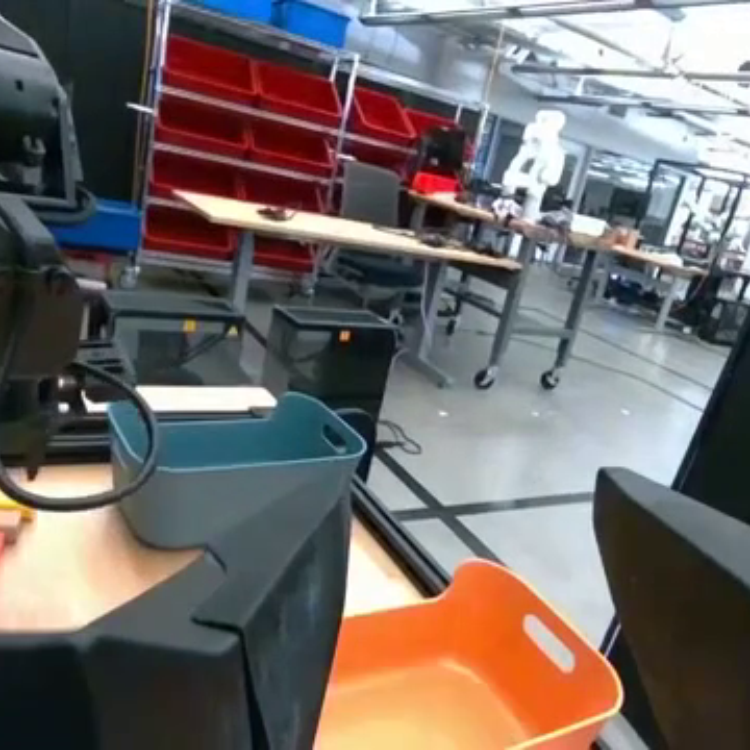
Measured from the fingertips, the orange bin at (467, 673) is 39.8 centimetres away.
